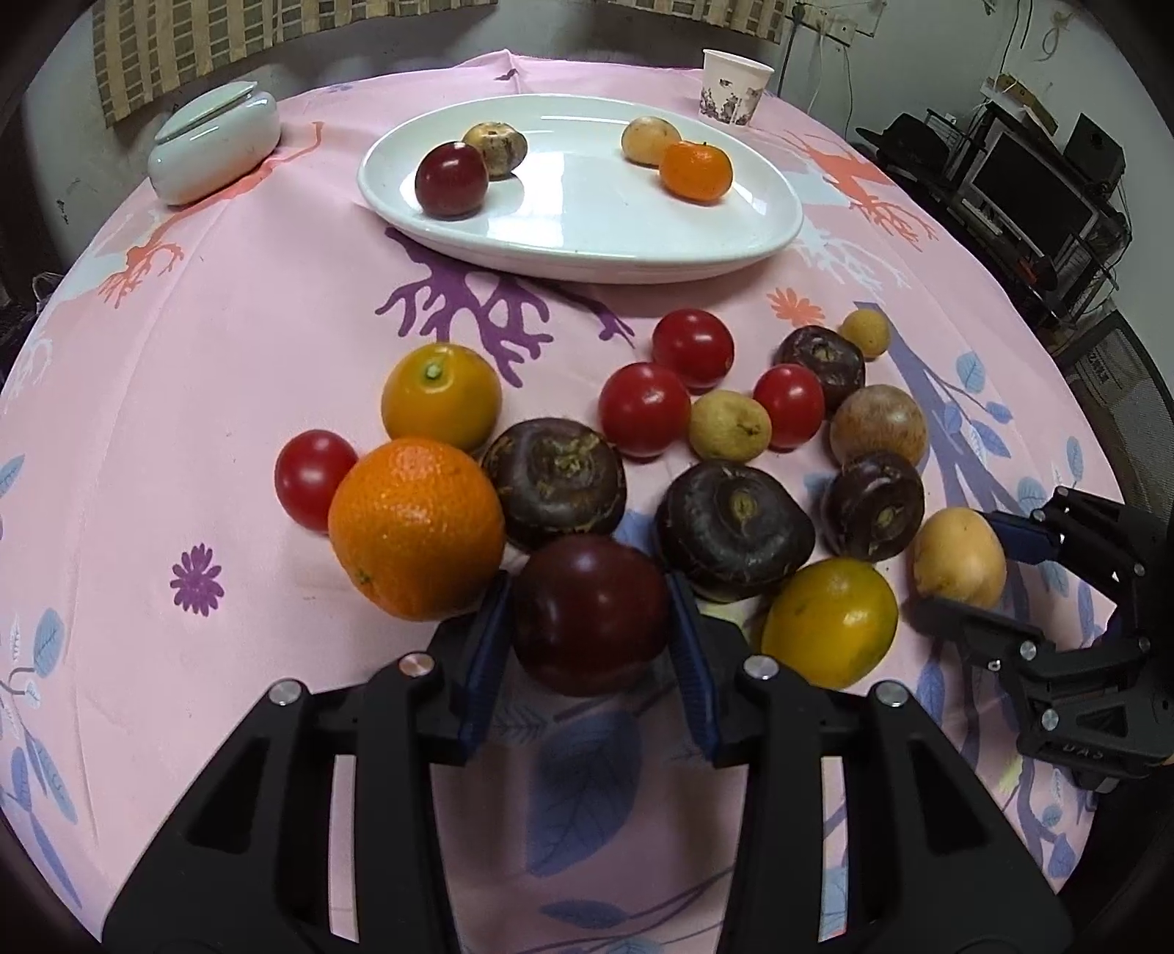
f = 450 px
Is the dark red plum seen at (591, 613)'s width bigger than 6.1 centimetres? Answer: no
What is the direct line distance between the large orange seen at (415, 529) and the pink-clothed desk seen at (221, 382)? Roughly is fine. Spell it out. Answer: fourteen centimetres
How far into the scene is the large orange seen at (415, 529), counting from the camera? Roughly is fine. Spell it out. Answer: nine centimetres
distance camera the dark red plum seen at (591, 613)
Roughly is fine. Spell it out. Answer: nine centimetres
